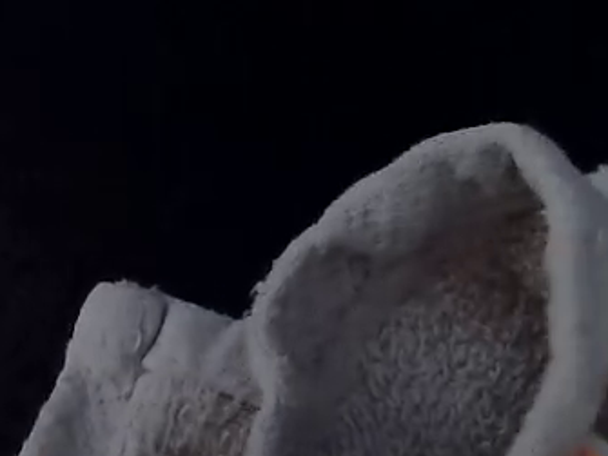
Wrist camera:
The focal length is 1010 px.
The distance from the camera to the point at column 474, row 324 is 13.5 centimeters.
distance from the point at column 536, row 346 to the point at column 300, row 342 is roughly 3.2 centimeters
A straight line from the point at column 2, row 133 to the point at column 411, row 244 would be 17.1 centimeters long.
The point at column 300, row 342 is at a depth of 13.1 centimeters.
